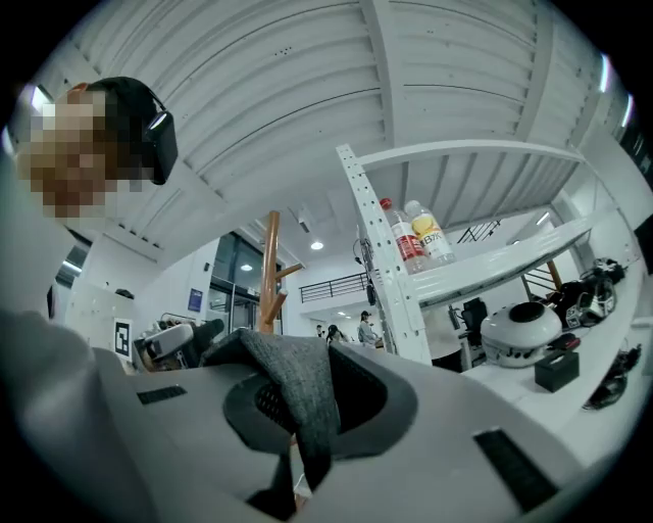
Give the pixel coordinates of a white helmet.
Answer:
(520, 331)

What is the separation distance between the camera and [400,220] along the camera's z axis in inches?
12.75

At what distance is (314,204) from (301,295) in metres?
4.088

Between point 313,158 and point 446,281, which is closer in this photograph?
point 446,281

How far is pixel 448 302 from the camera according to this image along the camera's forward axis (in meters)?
0.687

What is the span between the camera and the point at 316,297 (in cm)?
670.8

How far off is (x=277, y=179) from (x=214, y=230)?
0.982 meters

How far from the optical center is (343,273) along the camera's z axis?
6688mm

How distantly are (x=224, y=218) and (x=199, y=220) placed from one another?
0.543 metres

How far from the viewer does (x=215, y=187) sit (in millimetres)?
1365

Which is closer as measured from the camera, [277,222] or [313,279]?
[277,222]

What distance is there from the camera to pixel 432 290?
23.6 cm

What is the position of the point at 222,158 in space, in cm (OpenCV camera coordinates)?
(-98.4, -100.3, 112.6)

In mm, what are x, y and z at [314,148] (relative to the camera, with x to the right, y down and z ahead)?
(-107, -1081, 1235)

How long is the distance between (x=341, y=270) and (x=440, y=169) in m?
6.334

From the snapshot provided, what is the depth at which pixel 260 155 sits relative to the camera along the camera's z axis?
1202mm

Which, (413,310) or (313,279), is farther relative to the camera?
(313,279)

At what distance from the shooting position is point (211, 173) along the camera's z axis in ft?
3.983
